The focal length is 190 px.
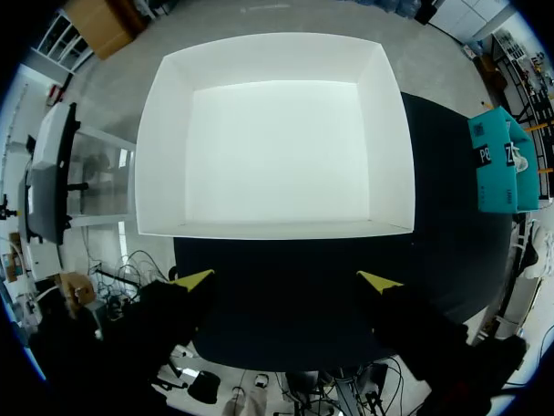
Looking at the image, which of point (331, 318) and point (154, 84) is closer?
point (154, 84)

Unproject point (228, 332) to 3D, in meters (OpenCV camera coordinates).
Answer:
(-0.115, 0.286, 0.366)

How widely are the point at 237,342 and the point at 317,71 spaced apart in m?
0.62

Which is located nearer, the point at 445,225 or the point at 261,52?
the point at 261,52

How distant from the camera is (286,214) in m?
0.35

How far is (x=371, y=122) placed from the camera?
0.30m

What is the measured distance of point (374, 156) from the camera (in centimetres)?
30.8

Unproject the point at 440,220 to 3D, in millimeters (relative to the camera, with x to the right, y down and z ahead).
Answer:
(390, 30, 336)

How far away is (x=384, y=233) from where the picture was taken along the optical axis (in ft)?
0.69

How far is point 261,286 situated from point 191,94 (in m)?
0.44

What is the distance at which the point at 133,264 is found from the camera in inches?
46.39

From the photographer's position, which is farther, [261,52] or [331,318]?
[331,318]

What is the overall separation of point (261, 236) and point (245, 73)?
324 millimetres

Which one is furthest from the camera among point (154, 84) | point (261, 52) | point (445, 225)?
point (445, 225)

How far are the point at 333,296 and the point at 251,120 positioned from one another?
0.39 metres

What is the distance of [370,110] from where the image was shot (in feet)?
0.98

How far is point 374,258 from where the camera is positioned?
34.6cm

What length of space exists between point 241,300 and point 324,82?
1.609 ft

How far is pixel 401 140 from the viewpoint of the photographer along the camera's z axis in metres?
0.22

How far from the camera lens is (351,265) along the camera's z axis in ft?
1.14

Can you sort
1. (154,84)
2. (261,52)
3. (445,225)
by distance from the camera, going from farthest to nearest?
(445,225), (261,52), (154,84)

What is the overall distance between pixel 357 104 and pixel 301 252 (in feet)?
1.06

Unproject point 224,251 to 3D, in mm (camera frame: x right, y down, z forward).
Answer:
(-102, 84, 359)
